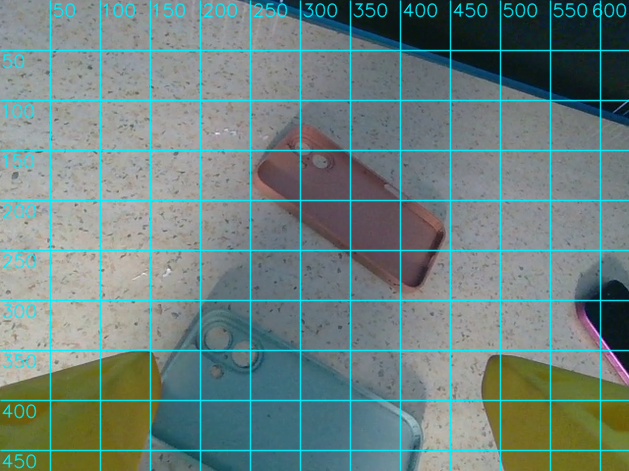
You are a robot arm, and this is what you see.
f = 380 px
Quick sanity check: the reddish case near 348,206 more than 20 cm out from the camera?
Yep
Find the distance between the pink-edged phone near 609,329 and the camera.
31.6 cm
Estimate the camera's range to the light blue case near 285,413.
21.6 cm
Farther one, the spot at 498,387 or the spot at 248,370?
The spot at 248,370
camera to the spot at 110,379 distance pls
7.5 cm
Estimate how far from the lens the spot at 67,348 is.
19.7 cm
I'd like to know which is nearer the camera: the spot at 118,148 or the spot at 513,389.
The spot at 513,389
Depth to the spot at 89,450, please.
6.8 cm
